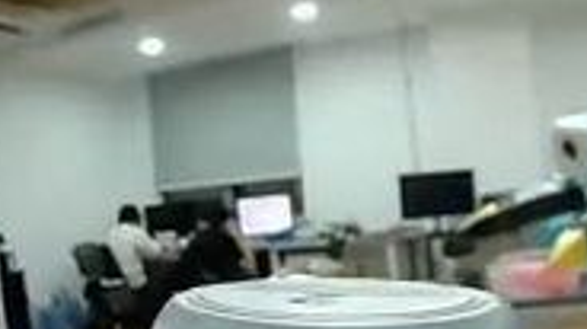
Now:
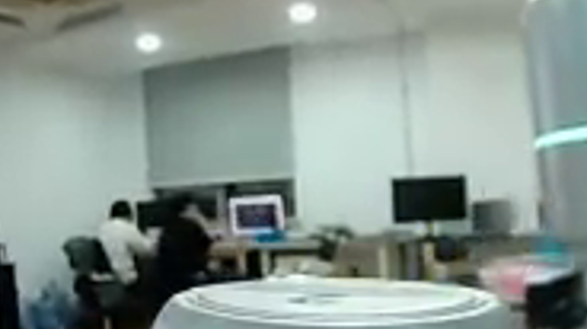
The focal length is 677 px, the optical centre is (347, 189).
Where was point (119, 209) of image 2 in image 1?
[127, 213]
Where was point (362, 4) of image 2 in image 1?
[363, 1]
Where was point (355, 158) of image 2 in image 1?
[363, 154]
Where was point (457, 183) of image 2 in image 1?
[465, 178]
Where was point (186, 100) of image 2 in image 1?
[191, 102]
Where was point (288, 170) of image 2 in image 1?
[295, 169]
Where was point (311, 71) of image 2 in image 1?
[314, 69]
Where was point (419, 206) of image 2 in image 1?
[427, 201]
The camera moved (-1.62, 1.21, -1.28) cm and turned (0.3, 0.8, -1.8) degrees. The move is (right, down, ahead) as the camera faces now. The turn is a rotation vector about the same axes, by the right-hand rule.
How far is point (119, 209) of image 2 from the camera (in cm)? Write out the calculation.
Same point in image 1: (127, 213)
Lens distortion: too large to triangulate
Estimated depth ≈ 554.1 cm
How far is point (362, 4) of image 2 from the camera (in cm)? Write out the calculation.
Same point in image 1: (363, 1)
Lens distortion: small
Without the rotation = (363, 1) rotated by (-0.3, -0.8, 1.8) degrees = (359, 5)
Shift in x = 359 - 362 = -3 px, too small to triangulate
Estimated depth ≈ 488.5 cm
